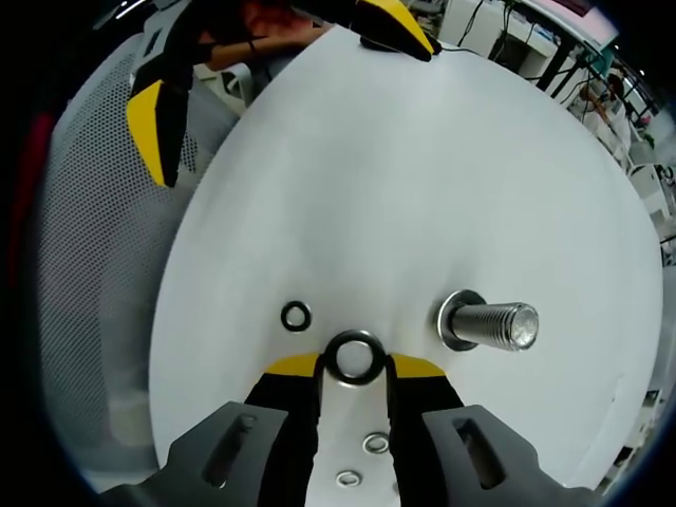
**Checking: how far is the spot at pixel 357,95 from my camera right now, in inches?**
6.6 inches

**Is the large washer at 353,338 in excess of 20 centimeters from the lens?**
nope

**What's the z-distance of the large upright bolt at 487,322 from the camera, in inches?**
3.1 inches

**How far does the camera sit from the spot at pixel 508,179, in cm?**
14.6 centimeters

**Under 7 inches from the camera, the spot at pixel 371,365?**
yep

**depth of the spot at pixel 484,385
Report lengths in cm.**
11.5 centimeters

